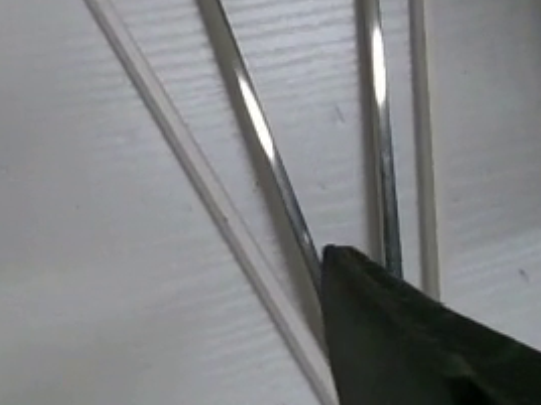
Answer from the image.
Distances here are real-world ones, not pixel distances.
Calculate the distance from the spot at <261, 401> to the spot at <505, 79>. No need to be exact. Don't use digits. five inches
what's the gap in depth from the spot at <360, 256> to the spot at <503, 73>
No need to be exact. Don't use digits. five inches
Tell me the distance between the spot at <360, 256> and the spot at <317, 45>. No need to be exact. Don't use digits. five inches
What depth does the camera see the spot at <317, 45> at? No need to be exact. Don't use digits. ten inches
The spot at <122, 331> — depth? No need to be exact. Don't use digits. nine inches
how far away is the spot at <122, 331> from the spot at <503, 73>
No need to be exact. Don't use digits. six inches
Depth reading at the spot at <505, 79>? No need to be exact. Don't use digits. eleven inches
Checking: how far is the spot at <350, 224> from my camera right now? No need to be exact. Don't use digits. ten inches
